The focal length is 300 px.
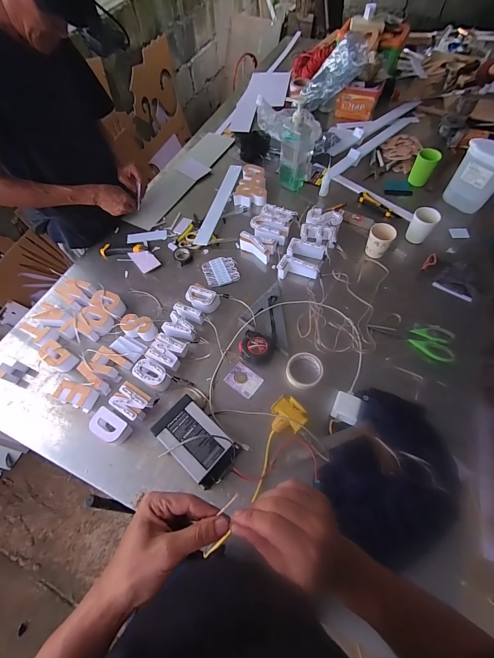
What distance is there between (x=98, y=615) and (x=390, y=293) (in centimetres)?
89.3

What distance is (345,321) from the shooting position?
32.26 inches

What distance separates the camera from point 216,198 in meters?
1.089

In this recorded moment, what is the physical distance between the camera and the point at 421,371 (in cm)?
73.7

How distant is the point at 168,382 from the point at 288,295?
0.419 meters

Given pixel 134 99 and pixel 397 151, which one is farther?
pixel 134 99

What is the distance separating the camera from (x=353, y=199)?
1.091 m

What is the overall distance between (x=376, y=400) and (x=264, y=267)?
19.85 inches

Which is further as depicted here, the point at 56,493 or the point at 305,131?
the point at 56,493

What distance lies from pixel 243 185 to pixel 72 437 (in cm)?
96.8

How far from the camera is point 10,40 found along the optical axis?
2.292 feet

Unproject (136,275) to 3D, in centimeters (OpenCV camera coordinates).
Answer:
(-35.0, -17.1, 93.9)

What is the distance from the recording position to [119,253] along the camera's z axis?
0.982 metres

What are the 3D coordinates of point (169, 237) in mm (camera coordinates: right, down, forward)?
(-267, -317, 1017)

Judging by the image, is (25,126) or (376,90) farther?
(376,90)

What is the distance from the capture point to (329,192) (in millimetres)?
1117

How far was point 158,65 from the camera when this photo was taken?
1979 millimetres

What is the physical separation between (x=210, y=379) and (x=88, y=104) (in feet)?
3.084

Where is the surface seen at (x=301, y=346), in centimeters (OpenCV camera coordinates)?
(14.7, 4.7, 79.7)

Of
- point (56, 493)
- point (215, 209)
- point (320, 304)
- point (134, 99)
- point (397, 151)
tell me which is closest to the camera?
point (320, 304)

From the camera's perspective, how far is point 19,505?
1.346 m

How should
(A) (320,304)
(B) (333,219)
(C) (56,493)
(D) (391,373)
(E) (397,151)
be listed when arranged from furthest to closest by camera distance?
1. (C) (56,493)
2. (E) (397,151)
3. (B) (333,219)
4. (A) (320,304)
5. (D) (391,373)

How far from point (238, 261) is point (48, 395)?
2.138 ft
